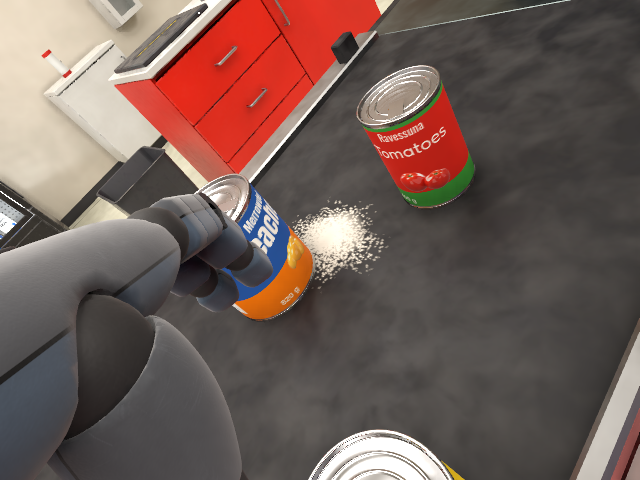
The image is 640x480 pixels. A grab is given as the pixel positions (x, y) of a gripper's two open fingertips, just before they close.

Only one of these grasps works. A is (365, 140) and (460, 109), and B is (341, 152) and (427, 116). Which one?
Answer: A

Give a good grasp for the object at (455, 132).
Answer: [[365, 146], [457, 97]]

